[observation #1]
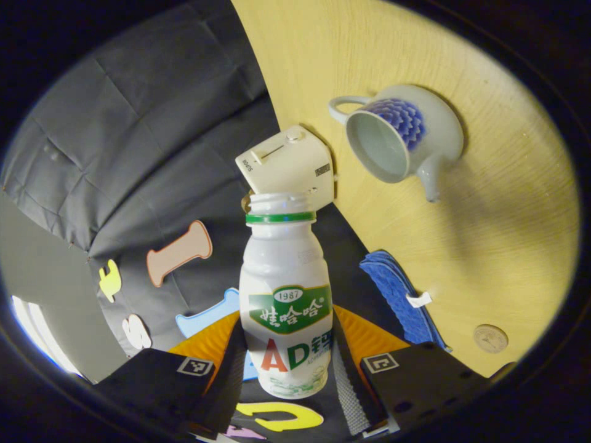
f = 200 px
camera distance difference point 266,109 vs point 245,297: 54.4 cm.
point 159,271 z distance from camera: 58.3 cm.
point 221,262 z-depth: 55.2 cm.
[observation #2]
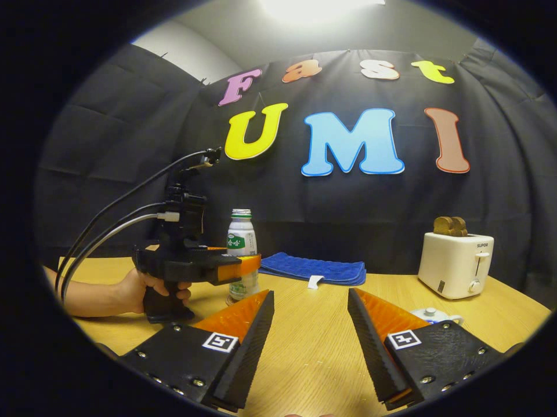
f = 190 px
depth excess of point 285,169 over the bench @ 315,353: 51.0 cm.
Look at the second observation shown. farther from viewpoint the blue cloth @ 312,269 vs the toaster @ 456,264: The blue cloth.
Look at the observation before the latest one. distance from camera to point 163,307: 53.3 cm.
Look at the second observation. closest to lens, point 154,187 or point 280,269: Point 280,269.
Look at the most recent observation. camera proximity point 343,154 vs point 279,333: Point 279,333.
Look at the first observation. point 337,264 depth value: 51.6 cm.
